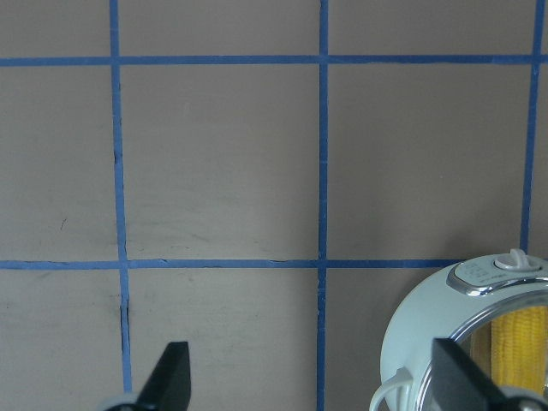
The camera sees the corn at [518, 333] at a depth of 39 centimetres.
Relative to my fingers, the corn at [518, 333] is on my right.
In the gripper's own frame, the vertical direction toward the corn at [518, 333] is down.
